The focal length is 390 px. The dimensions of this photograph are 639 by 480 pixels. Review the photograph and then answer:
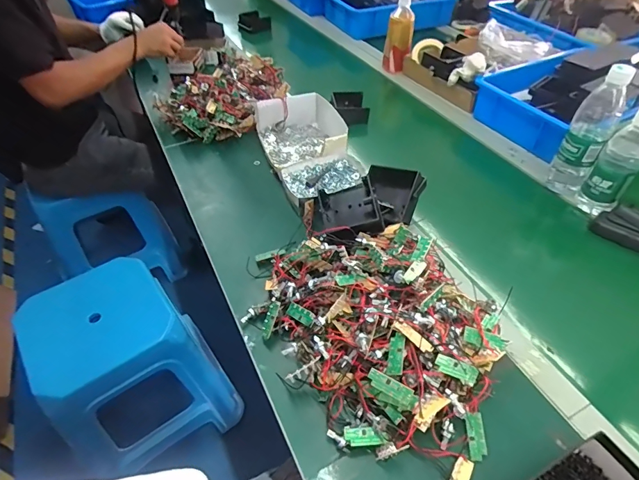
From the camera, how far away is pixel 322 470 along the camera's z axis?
429 mm

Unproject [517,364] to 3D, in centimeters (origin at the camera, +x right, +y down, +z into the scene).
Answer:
(25.8, 16.2, 50.6)

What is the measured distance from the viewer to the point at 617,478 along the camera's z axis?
40.7cm

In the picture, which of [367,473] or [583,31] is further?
[583,31]

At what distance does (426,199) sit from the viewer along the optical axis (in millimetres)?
1200

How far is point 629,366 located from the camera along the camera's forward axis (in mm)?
770

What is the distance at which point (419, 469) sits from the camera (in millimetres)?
414

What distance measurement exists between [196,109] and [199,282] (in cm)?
87.8

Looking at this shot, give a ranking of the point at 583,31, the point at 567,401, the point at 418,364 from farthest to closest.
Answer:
the point at 583,31
the point at 567,401
the point at 418,364

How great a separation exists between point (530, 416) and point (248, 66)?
95.3cm

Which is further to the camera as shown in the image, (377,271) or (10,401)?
(10,401)

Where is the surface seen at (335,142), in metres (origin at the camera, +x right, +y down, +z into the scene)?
(0.031, -0.188, 0.749)

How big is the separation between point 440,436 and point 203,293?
1.219 meters

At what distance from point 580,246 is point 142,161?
1.154 m

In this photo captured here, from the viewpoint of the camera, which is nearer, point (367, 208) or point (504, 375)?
point (504, 375)

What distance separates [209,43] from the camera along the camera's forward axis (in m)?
1.193

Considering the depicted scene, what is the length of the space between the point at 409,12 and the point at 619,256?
2.515 ft

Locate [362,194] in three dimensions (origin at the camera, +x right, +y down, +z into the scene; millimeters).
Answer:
(71, -75, 640)

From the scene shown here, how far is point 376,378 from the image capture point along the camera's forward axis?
16.18 inches

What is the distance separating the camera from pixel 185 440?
1083 mm

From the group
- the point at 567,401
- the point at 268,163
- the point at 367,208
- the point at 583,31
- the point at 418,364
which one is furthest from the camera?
the point at 583,31

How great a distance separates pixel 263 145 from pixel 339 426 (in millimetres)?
580

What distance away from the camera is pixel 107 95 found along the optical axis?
1.849 metres
